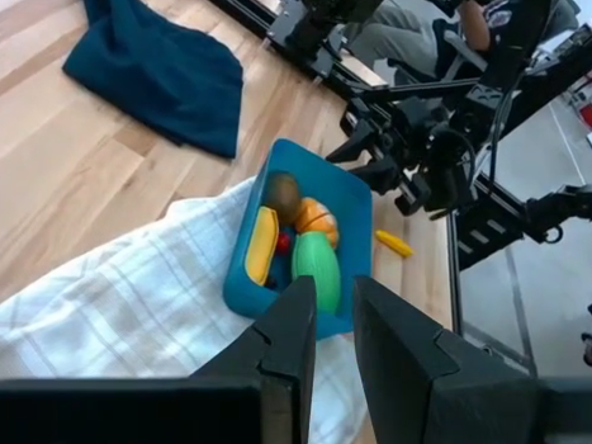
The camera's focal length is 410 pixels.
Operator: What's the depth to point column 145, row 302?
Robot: Estimated at 0.321 m.
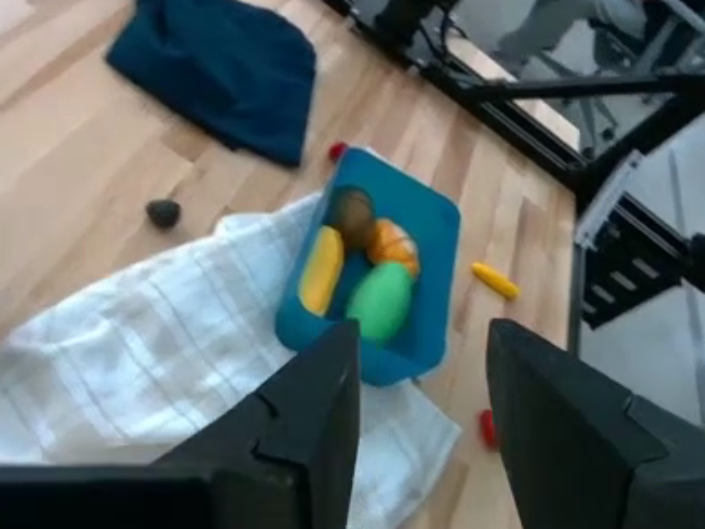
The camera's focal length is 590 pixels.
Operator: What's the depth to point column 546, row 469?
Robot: Estimated at 0.080 m.
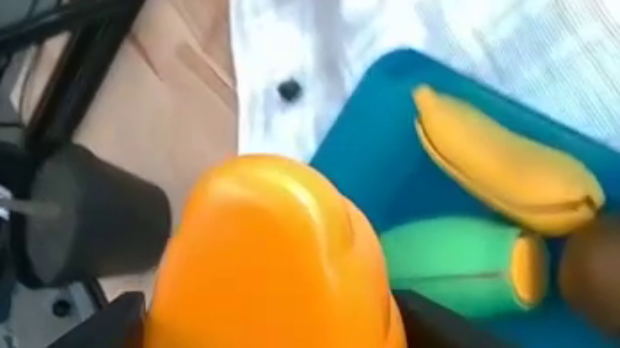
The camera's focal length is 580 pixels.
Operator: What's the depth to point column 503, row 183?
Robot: Estimated at 0.263 m.
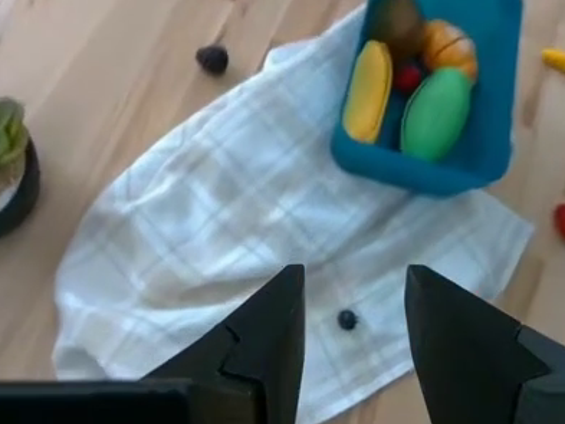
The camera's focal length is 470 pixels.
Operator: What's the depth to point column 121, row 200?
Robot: Estimated at 0.343 m.
